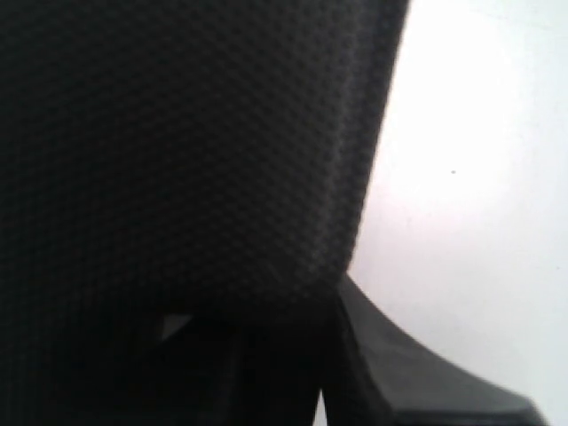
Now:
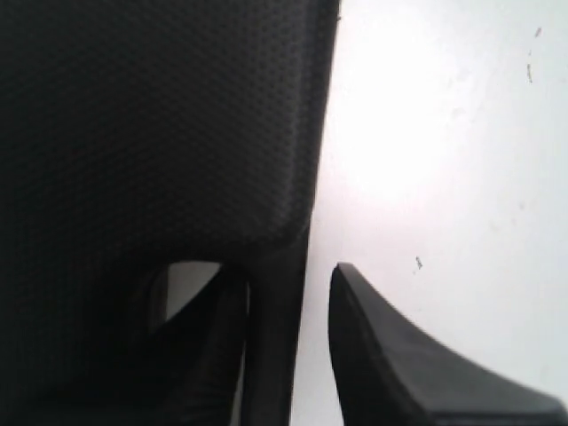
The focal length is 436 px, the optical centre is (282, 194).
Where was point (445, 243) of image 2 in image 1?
out of view
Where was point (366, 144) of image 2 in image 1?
out of view
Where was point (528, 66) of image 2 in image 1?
out of view
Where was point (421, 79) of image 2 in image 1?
out of view
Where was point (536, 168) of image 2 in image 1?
out of view
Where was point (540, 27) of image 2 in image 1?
out of view
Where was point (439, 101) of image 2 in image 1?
out of view
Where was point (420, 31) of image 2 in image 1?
out of view
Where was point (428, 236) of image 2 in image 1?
out of view
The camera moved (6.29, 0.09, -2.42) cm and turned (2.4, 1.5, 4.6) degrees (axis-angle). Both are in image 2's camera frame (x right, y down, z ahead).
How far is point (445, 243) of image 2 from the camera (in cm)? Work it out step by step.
Match in image 1: out of view, so can't triangulate
Depth by eye ≈ 16.1 cm
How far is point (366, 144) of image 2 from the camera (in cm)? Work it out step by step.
Match in image 1: out of view, so can't triangulate
Depth by eye ≈ 15.2 cm
